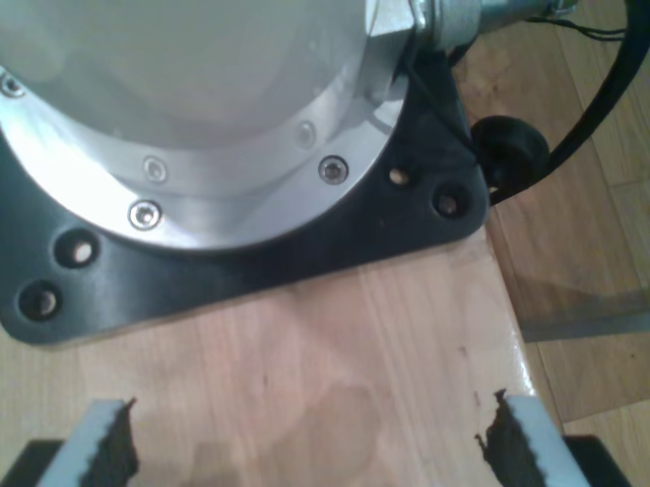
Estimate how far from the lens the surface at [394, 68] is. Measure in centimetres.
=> Somewhere near 13.7 cm.
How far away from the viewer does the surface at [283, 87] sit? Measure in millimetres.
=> Depth: 96 mm.
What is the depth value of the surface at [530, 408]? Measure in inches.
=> 4.5 in.
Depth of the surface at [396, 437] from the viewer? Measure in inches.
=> The depth is 7.1 in.
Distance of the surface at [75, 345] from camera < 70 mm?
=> No
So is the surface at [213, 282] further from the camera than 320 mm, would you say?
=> No
